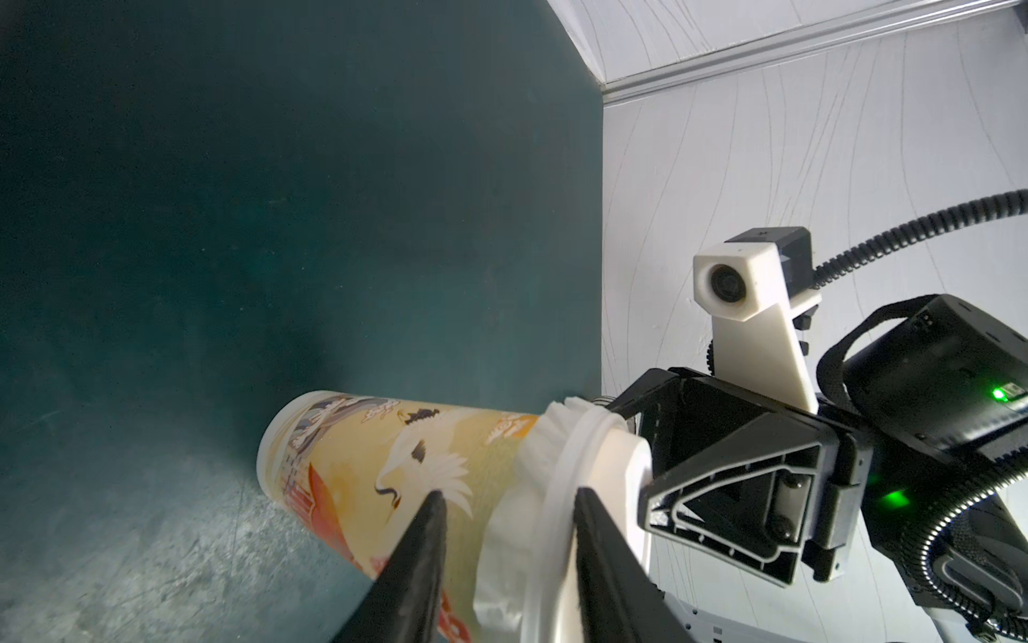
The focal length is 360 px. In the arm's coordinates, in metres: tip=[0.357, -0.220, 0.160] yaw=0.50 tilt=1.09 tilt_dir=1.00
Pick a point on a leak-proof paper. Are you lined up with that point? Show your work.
Leak-proof paper: at (504, 534)
Going straight down, the gripper lands at: (510, 517)
Error right in the picture ~ 0.000 m
Error up in the picture ~ -0.004 m
Picture right, in the arm's axes = (cos(yaw), sin(yaw)) = (cos(0.50), sin(0.50)) = (0.878, 0.479)
Picture up, in the arm's axes = (-sin(yaw), cos(yaw)) = (-0.479, 0.878)
Move = error right * picture right + error up * picture up = 0.000 * (0.878, 0.479) + (-0.004) * (-0.479, 0.878) = (0.002, -0.004) m
Target = tip + move = (0.357, -0.220) + (0.002, -0.004) = (0.359, -0.224) m
Distance to move = sqrt(0.002**2 + (-0.004)**2) = 0.004 m
Lined up (within 0.02 m)? 0.004 < 0.02, so yes
